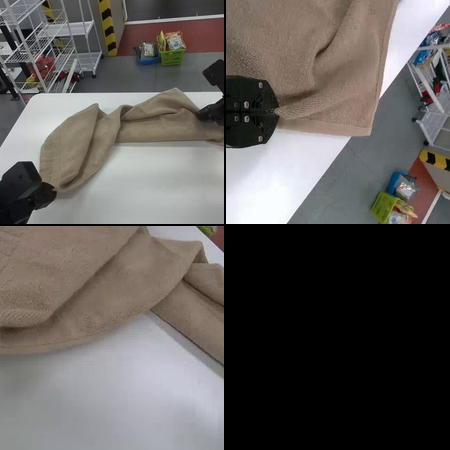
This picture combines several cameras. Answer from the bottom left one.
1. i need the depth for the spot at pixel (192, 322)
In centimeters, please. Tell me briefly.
39.4 centimeters.
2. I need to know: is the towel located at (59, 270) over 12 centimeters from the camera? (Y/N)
Y.
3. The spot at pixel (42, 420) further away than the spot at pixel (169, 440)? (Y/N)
N.
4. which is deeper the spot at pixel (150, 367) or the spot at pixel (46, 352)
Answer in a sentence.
The spot at pixel (150, 367) is further away.
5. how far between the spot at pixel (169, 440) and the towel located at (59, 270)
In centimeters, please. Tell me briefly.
22.3 centimeters or so.
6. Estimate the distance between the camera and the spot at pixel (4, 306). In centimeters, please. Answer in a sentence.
That's 24.4 centimeters.
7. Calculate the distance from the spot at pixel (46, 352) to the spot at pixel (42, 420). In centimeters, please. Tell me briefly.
Estimated: 6.8 centimeters.
